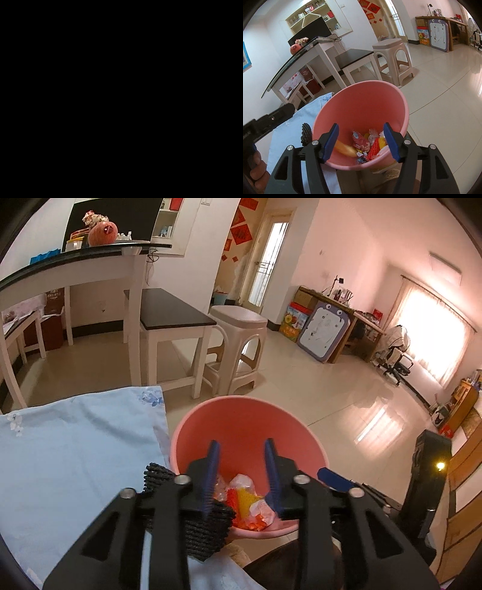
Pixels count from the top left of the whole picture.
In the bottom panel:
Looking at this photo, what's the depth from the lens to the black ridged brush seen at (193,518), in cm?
Close to 6.5 cm.
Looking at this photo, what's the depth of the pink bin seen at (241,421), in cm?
Close to 32.4 cm.
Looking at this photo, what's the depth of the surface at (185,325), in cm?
Close to 68.6 cm.
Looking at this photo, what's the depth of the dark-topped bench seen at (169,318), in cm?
Close to 69.0 cm.
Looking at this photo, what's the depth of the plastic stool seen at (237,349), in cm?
Close to 92.6 cm.
